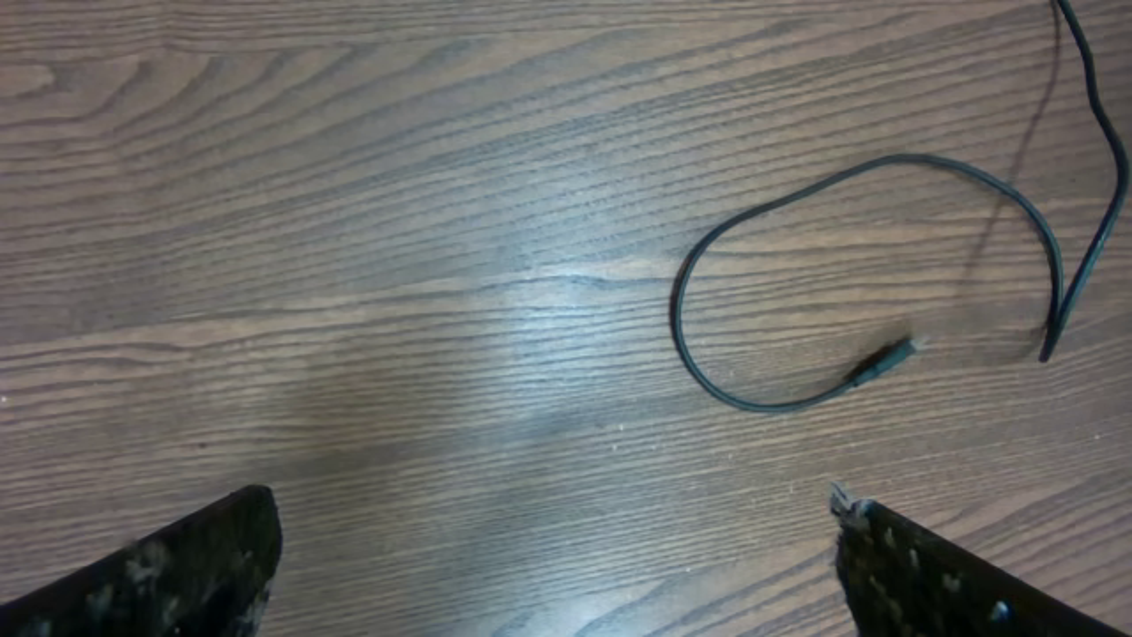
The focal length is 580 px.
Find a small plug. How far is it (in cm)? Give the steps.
Pixel: (897, 351)
Edge pixels: (849, 382), (916, 339)
Apparent size = sqrt((916 - 849)**2 + (382 - 339)**2) = 80 px
Physical size ~ 4.5 cm
Distance = focal length * physical size / apparent size = 580 * 4.5 / 80 = 32.6 cm
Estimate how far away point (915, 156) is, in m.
0.33
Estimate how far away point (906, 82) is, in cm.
32.9
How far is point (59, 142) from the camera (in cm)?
26.0
